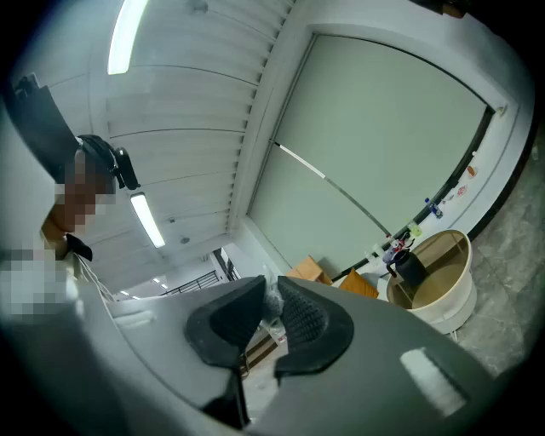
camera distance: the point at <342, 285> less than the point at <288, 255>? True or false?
True
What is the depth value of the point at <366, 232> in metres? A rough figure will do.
1.2
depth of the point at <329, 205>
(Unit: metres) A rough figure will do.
1.5
